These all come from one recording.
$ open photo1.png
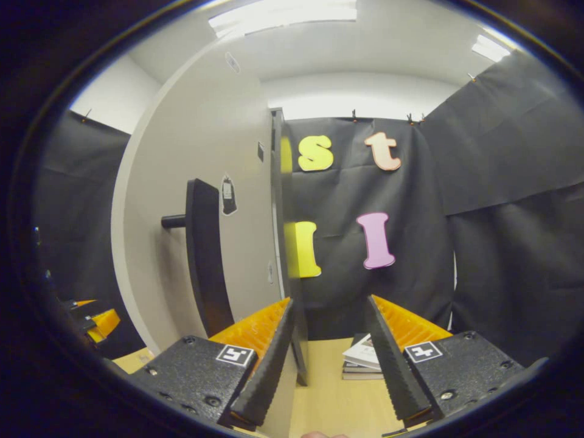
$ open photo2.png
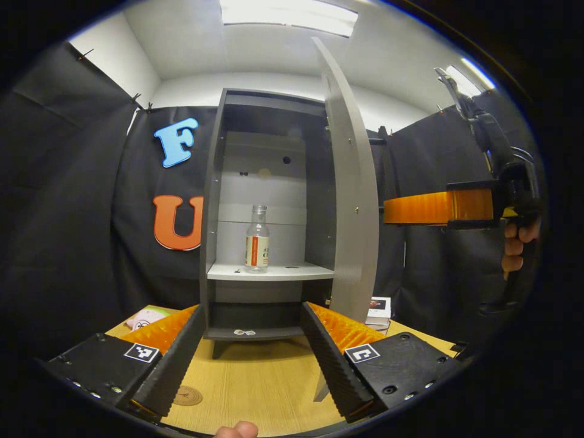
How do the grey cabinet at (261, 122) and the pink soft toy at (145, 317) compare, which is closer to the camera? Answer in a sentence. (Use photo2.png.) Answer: Depth-wise, of the grey cabinet at (261, 122) and the pink soft toy at (145, 317), the nearer is the pink soft toy.
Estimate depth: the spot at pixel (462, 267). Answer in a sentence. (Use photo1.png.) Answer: The camera's distance to the spot at pixel (462, 267) comes out to 24.9 in.
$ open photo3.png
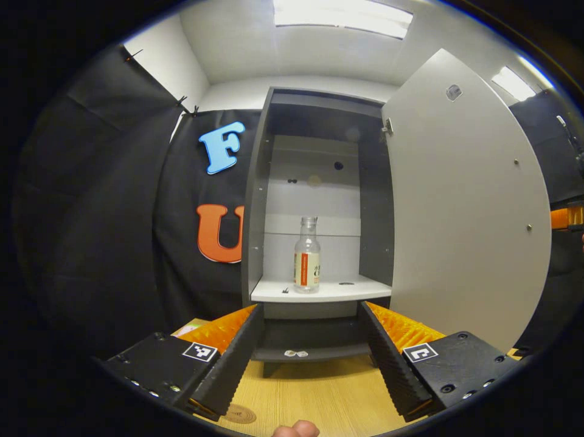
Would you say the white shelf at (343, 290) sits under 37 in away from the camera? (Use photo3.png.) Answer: yes
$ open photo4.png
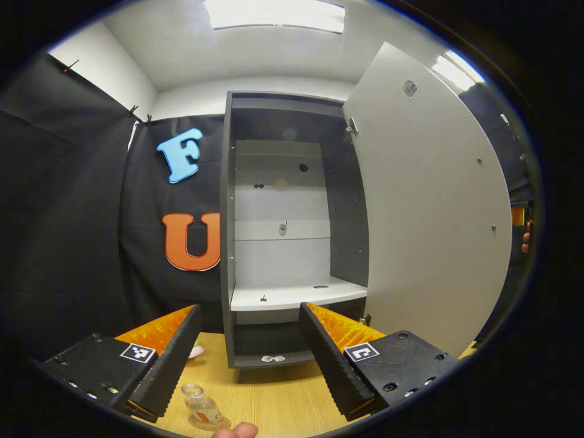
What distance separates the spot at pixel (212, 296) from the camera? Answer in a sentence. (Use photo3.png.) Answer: The camera is separated from the spot at pixel (212, 296) by 31.0 in.
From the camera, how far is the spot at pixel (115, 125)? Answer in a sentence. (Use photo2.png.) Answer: The distance between the lens and the spot at pixel (115, 125) is 22.2 in.
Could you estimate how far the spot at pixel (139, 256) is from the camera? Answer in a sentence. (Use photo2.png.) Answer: The depth at the spot at pixel (139, 256) is 27.7 in.
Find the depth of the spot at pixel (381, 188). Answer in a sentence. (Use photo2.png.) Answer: The camera is separated from the spot at pixel (381, 188) by 45.5 in.
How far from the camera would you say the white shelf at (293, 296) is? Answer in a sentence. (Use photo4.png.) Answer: The camera sees the white shelf at (293, 296) at a depth of 17.2 in.
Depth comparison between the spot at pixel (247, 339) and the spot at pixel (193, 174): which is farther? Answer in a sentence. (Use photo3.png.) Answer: Out of the spot at pixel (247, 339) and the spot at pixel (193, 174), the one further from the camera is the spot at pixel (193, 174).
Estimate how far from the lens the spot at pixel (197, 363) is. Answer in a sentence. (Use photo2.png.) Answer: The z-distance from the camera to the spot at pixel (197, 363) is 15.3 in.
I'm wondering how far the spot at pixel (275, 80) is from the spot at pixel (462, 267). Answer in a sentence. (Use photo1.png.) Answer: The vector from the spot at pixel (462, 267) to the spot at pixel (275, 80) has a length of 70.4 in.
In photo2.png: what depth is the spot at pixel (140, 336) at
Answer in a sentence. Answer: The spot at pixel (140, 336) is at a depth of 2.6 in.
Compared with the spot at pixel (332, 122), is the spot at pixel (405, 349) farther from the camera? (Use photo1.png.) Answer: no
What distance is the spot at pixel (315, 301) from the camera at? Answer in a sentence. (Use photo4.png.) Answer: The camera is separated from the spot at pixel (315, 301) by 15.6 in.
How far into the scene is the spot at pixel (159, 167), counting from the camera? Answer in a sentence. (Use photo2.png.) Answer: The spot at pixel (159, 167) sits 31.2 in from the camera.
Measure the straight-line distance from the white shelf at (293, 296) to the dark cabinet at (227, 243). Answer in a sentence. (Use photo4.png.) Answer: The white shelf at (293, 296) and the dark cabinet at (227, 243) sit about 8.6 in from each other.
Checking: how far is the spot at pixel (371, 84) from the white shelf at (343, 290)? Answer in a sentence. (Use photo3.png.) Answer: A string stretched from the spot at pixel (371, 84) to the white shelf at (343, 290) would measure 83.1 in.
